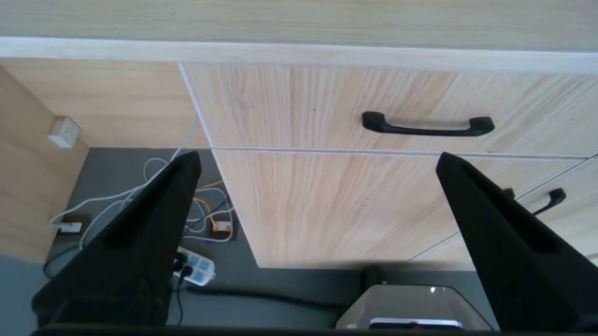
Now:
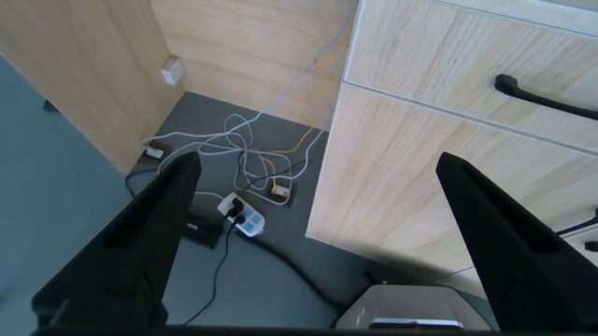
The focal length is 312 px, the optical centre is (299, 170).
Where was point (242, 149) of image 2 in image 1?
hidden
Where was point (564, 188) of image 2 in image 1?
hidden
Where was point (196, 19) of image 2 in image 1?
[68, 74]
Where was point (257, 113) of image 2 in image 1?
[175, 150]
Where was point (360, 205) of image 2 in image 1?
[294, 236]
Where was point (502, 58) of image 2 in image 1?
[358, 99]
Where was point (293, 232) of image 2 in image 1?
[246, 266]
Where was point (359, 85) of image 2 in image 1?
[229, 148]
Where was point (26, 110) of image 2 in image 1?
out of view
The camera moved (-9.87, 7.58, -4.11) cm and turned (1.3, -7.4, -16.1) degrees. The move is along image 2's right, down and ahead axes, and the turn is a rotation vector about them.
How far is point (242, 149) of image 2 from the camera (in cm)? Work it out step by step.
In image 1: hidden, so can't triangulate
Depth ≈ 111.1 cm
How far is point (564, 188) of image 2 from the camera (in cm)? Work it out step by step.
In image 1: hidden, so can't triangulate
Depth ≈ 43.6 cm
